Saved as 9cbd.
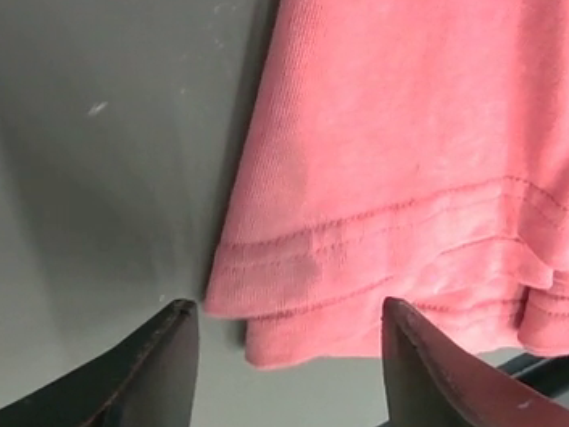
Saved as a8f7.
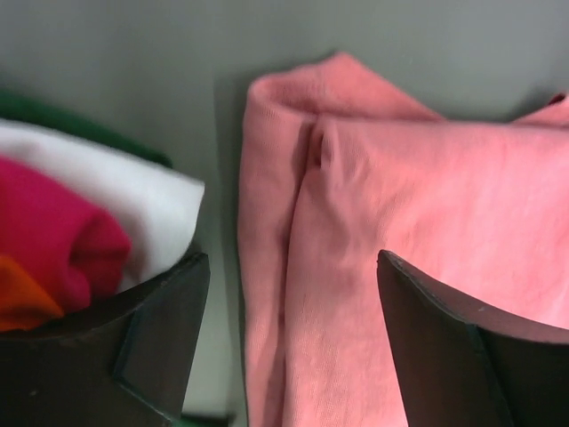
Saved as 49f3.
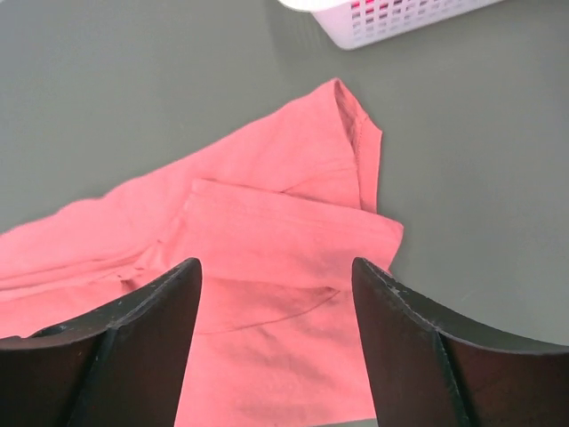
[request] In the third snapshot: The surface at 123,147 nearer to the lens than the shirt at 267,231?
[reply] no
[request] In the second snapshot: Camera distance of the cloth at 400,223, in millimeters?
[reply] The depth is 150 mm.
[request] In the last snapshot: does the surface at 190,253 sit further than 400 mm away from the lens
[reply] no
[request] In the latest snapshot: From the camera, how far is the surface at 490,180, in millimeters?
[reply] Roughly 267 mm from the viewpoint.
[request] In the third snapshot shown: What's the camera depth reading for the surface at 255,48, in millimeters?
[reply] I'd say 353 mm.
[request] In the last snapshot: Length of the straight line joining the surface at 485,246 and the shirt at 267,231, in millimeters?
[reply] 172 mm
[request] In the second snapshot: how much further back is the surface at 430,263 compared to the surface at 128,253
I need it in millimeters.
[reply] The surface at 430,263 is 72 mm farther back.
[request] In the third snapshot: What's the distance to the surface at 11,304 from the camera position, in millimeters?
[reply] 372 mm.
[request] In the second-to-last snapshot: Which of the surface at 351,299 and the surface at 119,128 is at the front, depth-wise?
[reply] The surface at 119,128, it seems.
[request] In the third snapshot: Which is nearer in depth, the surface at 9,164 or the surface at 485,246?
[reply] The surface at 485,246, I think.
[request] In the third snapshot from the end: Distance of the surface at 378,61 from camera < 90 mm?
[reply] no
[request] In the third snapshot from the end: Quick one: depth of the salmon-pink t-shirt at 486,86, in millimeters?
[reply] Approximately 166 mm.
